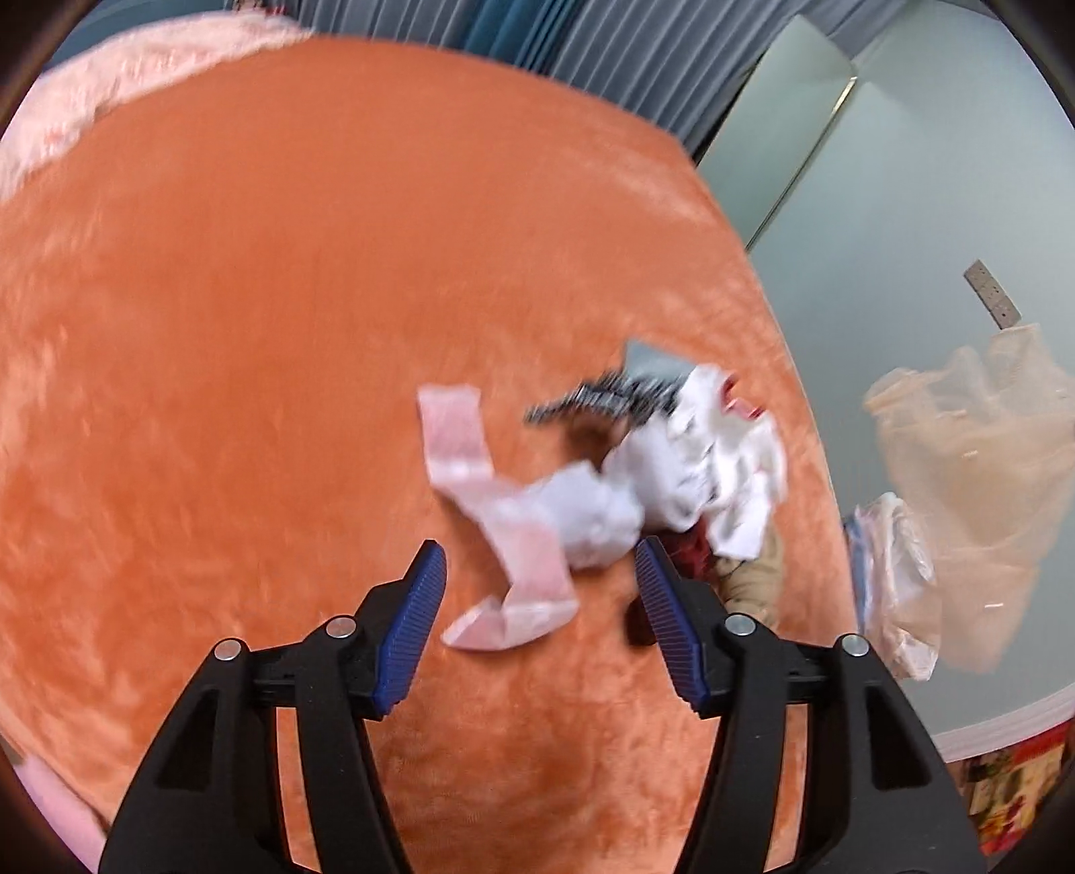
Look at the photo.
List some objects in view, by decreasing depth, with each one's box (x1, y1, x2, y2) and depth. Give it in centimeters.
1. black patterned cloth: [524, 371, 685, 427], 23.8 cm
2. pink ribbon: [418, 385, 578, 651], 17.8 cm

